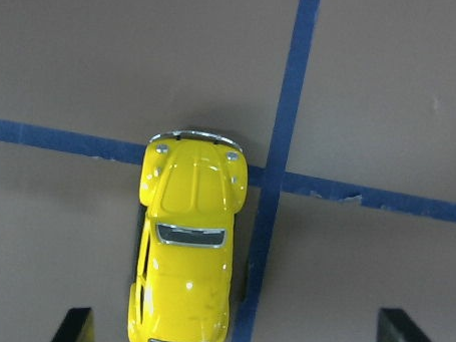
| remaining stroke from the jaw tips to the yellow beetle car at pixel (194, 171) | 4 centimetres. |
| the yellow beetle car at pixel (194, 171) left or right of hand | Left. |
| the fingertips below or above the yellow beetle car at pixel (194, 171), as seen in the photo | Below. |
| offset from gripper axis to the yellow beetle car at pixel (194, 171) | 1 centimetre left, then 5 centimetres up. |
